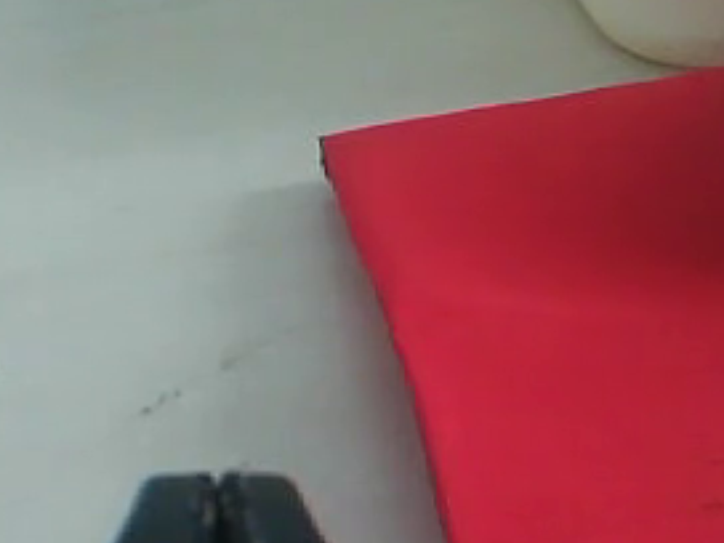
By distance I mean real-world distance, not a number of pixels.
1. What's the as-the-crow-flies distance from pixel (x=664, y=54) to pixel (x=437, y=11)?
The actual distance between pixel (x=664, y=54) and pixel (x=437, y=11) is close to 10.0 centimetres.
2. Estimate the depth separation of pixel (x=664, y=54) relative to pixel (x=682, y=363).
How much farther pixel (x=664, y=54) is than pixel (x=682, y=363) from the camera: 13.9 centimetres.
3. I'd like the distance from the camera to pixel (x=618, y=360).
Seen from the camera, pixel (x=618, y=360) lies at a depth of 36.3 centimetres.
4. What distance separates pixel (x=437, y=11) from the camera?
The distance between the lens and pixel (x=437, y=11) is 55.5 centimetres.
5. distance camera pixel (x=27, y=272)
The camera sees pixel (x=27, y=272) at a depth of 43.2 centimetres.
6. From this vantage point, how far off is pixel (x=576, y=299)?
The range from the camera to pixel (x=576, y=299) is 38.5 centimetres.
7. Using depth, how far is pixel (x=27, y=272) from pixel (x=389, y=208)?
A straight line from pixel (x=27, y=272) to pixel (x=389, y=208) would be 12.4 centimetres long.
8. From the viewpoint of this shot, is pixel (x=389, y=208) under 72 centimetres away? (yes/no)
yes
